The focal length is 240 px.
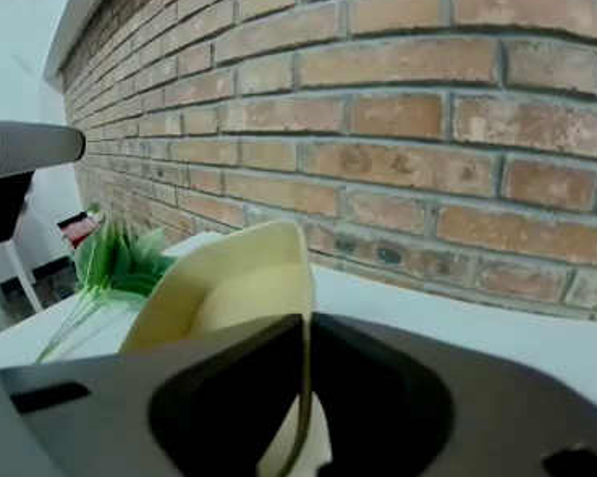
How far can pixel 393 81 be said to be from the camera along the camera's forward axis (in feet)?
0.707

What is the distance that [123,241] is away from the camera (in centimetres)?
26.3

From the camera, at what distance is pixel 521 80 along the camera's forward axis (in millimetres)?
148

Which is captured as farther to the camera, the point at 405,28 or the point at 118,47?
the point at 118,47

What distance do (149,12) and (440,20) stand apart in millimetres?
622

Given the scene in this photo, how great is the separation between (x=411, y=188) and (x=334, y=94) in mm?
145

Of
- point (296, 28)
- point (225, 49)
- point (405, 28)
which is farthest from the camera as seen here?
point (225, 49)

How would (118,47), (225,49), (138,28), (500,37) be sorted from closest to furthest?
(500,37) → (225,49) → (138,28) → (118,47)

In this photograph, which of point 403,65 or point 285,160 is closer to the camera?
point 403,65

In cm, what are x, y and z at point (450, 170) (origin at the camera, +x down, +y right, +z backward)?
(-6.8, 16.2, -22.5)

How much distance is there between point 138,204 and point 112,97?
14.43 inches

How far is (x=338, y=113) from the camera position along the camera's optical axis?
265mm

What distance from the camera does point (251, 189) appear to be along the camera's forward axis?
1.296ft

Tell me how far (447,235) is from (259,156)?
28.2cm

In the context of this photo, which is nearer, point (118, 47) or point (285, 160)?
point (285, 160)

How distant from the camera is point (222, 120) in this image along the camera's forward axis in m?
0.372

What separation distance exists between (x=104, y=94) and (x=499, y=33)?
105.7cm

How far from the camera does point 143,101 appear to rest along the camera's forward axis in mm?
494

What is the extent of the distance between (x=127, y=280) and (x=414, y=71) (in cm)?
38.9

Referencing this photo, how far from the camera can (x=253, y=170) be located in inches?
14.98

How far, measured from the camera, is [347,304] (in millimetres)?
295

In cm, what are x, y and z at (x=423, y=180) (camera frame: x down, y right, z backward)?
(-6.1, 13.9, -24.6)

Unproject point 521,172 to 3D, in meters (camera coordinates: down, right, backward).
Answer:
(-0.057, 0.225, -0.186)
